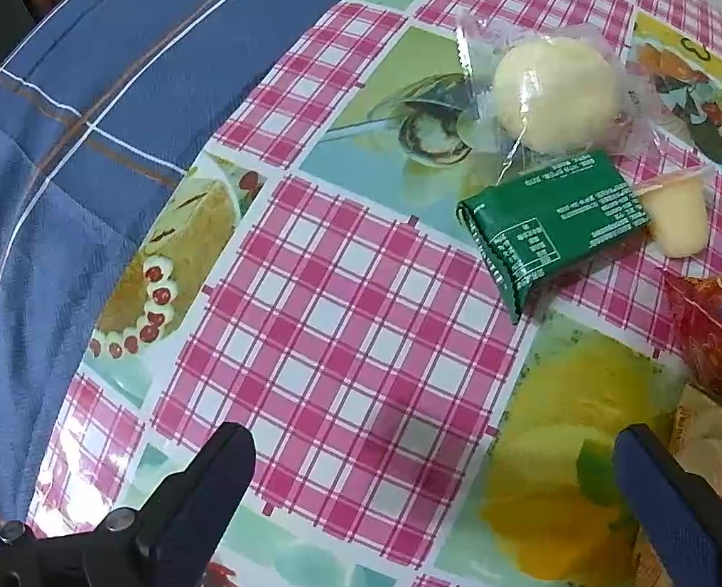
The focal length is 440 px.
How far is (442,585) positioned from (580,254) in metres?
0.14

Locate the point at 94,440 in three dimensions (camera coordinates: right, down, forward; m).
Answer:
(-0.122, 0.063, 0.161)

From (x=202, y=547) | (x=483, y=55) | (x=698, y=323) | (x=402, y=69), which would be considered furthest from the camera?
(x=402, y=69)

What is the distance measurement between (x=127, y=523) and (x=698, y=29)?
419mm

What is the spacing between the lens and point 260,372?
16.7cm

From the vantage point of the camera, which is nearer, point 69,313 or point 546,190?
point 546,190

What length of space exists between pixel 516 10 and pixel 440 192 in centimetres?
15.1

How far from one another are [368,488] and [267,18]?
0.26 m

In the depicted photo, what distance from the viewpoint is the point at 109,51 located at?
0.23 metres

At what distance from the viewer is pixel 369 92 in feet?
0.67

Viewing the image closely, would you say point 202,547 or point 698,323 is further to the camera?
point 698,323

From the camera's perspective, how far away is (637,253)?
17.5 centimetres

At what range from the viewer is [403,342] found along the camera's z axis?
16.8 cm

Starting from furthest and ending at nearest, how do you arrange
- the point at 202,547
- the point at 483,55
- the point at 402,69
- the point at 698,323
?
the point at 402,69, the point at 483,55, the point at 698,323, the point at 202,547

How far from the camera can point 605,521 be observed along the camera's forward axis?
0.14 metres

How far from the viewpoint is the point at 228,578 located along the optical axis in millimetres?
143

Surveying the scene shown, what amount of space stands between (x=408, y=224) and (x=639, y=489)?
0.13 meters

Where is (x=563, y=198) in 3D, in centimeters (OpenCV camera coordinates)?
(7.8, -3.8, 15.5)

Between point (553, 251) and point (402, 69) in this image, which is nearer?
point (553, 251)

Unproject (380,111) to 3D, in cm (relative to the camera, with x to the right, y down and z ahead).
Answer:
(0.7, -8.9, 20.1)

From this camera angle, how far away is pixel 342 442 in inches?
6.22

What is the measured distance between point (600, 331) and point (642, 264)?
0.142ft

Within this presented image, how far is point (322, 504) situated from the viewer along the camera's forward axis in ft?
0.50
